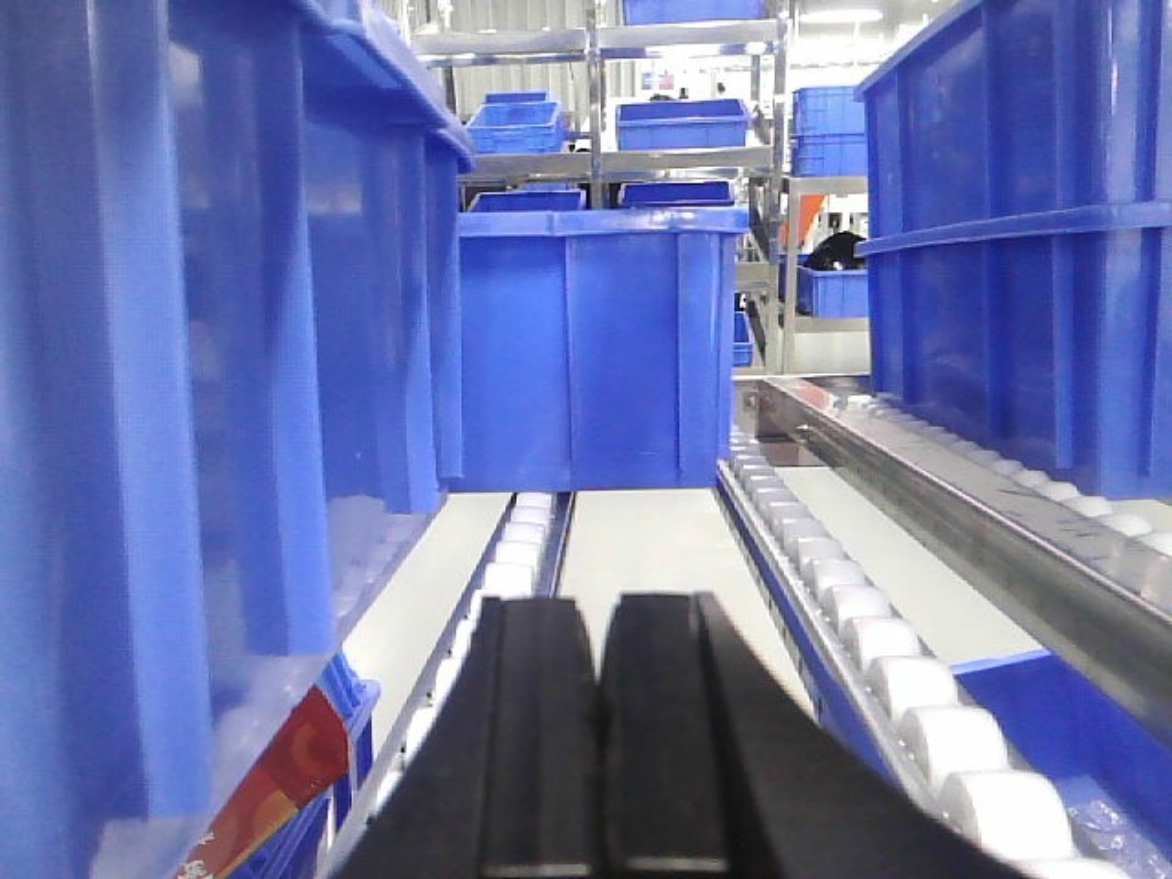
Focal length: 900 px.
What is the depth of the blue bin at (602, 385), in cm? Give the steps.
Real size ≈ 17.3 cm
Endpoints: (602, 211), (602, 488)
Size in the image = 488 - 211 = 277 px
Depth = focal length × real size / size in the image = 900 × 17.3 / 277 = 56.2 cm
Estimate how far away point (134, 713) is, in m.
0.175
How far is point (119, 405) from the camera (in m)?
0.163
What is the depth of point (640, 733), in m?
0.084
